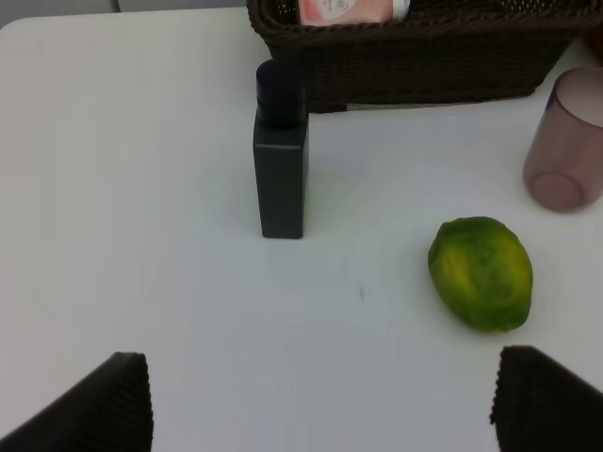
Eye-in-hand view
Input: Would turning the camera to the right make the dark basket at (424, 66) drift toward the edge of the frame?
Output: no
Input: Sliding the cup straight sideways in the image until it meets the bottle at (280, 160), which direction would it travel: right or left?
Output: left
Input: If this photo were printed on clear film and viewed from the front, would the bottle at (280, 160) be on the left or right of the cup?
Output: left
